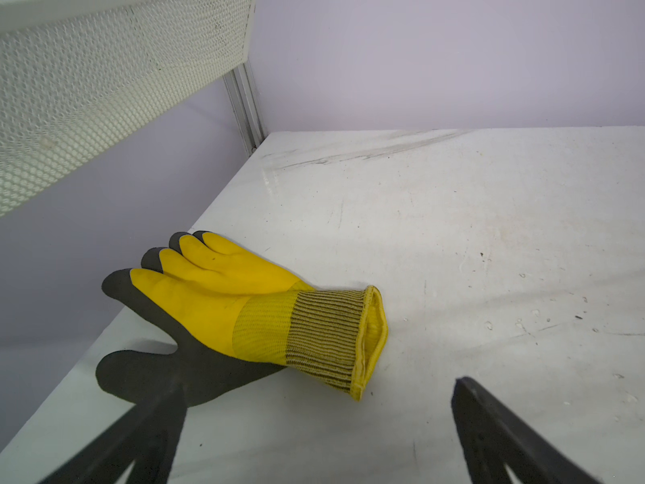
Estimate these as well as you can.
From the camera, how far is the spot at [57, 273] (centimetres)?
25.2cm
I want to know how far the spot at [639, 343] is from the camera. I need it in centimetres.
16.1cm
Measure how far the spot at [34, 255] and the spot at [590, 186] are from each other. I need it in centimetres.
51.5cm
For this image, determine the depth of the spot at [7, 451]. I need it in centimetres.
18.0cm
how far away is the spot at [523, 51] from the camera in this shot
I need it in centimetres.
33.5cm
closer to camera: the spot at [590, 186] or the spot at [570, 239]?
the spot at [570, 239]
